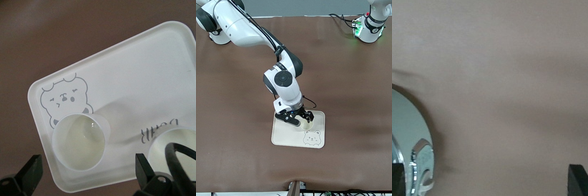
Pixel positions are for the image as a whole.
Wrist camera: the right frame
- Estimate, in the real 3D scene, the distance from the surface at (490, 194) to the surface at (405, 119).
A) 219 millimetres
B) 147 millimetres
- A
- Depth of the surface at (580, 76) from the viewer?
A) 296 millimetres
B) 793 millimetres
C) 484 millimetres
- C
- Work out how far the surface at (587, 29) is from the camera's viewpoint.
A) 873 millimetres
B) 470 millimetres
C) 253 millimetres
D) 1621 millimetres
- B
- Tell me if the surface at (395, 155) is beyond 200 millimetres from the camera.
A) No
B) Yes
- B
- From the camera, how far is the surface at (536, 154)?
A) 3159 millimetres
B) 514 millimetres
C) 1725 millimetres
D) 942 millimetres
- B
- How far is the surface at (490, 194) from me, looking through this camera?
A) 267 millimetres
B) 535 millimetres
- B
